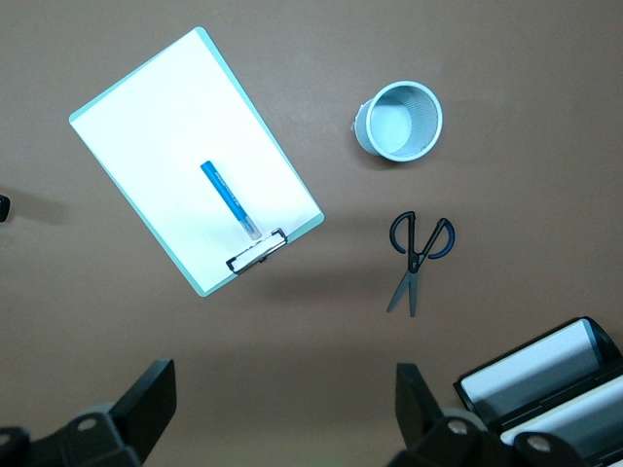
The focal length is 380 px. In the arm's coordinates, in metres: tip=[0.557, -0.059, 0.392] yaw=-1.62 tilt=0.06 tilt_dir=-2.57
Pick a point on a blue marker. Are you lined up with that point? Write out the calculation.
Blue marker: at (208, 169)
Where the gripper would land: (293, 231)
Gap right in the image ≈ -0.115 m
Gap up in the image ≈ 0.089 m
Image right, in the arm's axes = (cos(yaw), sin(yaw)) = (cos(-1.62), sin(-1.62)) = (-0.049, -0.999)
Image up, in the arm's axes = (-sin(yaw), cos(yaw)) = (0.999, -0.049)
Move = gap right × image right + gap up × image up = -0.115 × (-0.049, -0.999) + 0.089 × (0.999, -0.049) = (0.095, 0.111) m
New position = tip + move = (0.557, -0.059) + (0.095, 0.111) = (0.652, 0.052) m
Distance to move = √(0.095² + 0.111²) = 0.146 m
Lined up (within 0.02 m)? 0.146 ≥ 0.02, so no
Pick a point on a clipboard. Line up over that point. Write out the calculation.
Clipboard: at (180, 112)
Where the gripper would land: (293, 231)
Gap right in the image ≈ -0.151 m
Gap up in the image ≈ 0.168 m
Image right, in the arm's axes = (cos(yaw), sin(yaw)) = (cos(-1.62), sin(-1.62)) = (-0.049, -0.999)
Image up, in the arm's axes = (-sin(yaw), cos(yaw)) = (0.999, -0.049)
Move = gap right × image right + gap up × image up = -0.151 × (-0.049, -0.999) + 0.168 × (0.999, -0.049) = (0.175, 0.143) m
New position = tip + move = (0.557, -0.059) + (0.175, 0.143) = (0.732, 0.084) m
Distance to move = √(0.175² + 0.143²) = 0.226 m
Lined up already (within 0.02 m)? 0.226 ≥ 0.02, so no
